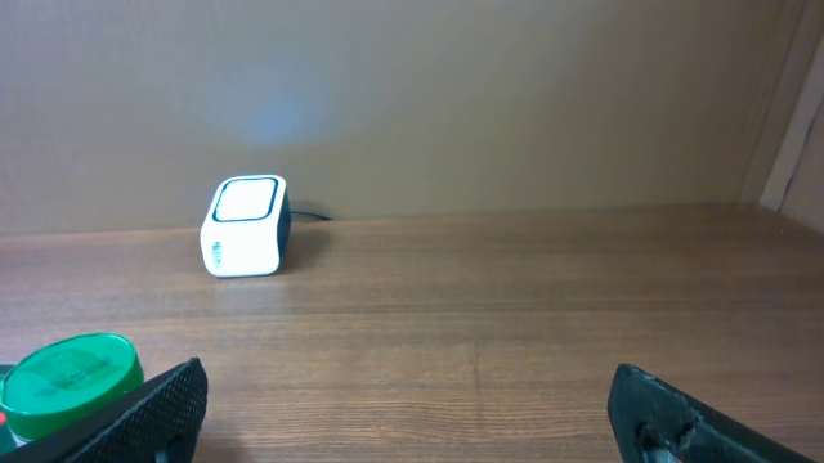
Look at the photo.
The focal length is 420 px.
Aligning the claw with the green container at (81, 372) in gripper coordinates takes 194 millimetres to the left and 107 millimetres down.
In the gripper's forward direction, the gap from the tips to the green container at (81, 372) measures 115 millimetres.
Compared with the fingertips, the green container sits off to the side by 194 millimetres to the left.
